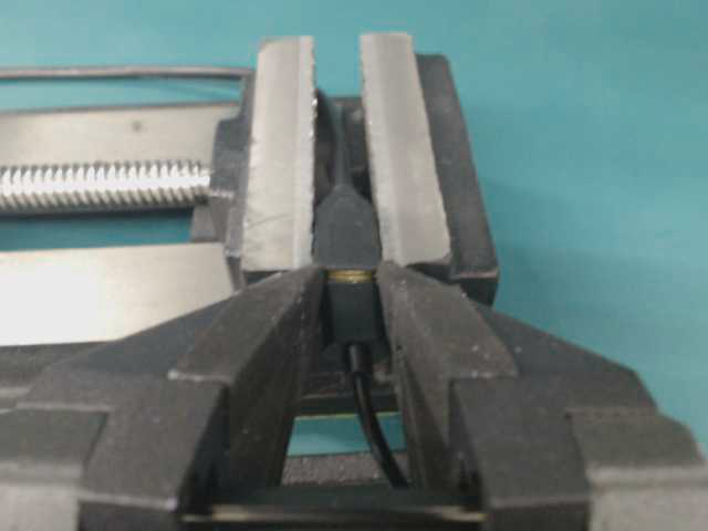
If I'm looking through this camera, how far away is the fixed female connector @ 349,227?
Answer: Roughly 18.8cm
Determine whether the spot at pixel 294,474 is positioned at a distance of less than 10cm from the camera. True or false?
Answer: False
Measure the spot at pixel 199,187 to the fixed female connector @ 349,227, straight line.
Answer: Roughly 5.7cm
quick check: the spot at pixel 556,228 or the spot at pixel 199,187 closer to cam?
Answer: The spot at pixel 199,187
